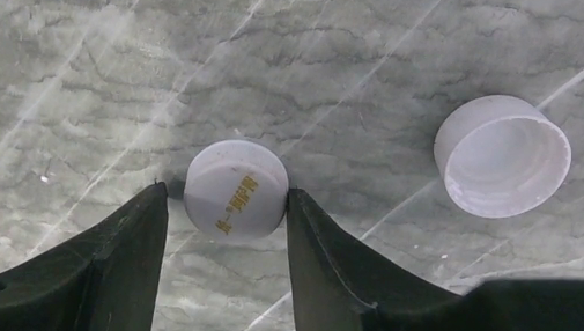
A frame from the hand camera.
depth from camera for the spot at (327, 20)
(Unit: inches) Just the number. 5.0
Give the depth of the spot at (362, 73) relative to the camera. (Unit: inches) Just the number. 5.3
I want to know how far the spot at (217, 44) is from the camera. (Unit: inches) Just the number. 5.1
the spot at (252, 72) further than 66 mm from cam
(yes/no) Yes
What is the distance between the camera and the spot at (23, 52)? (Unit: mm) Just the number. 129
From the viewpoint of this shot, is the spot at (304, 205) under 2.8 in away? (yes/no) No
